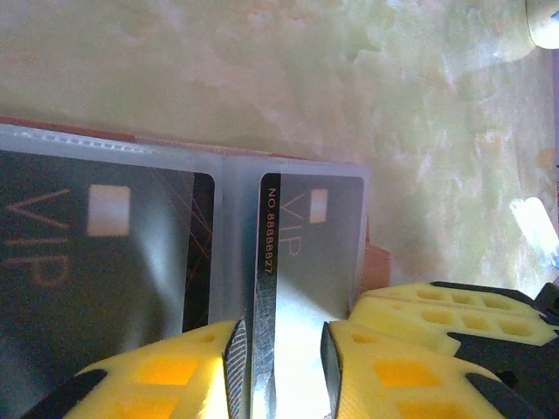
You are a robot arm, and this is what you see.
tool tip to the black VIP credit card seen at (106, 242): 50 millimetres
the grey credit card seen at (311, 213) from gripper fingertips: 37 millimetres
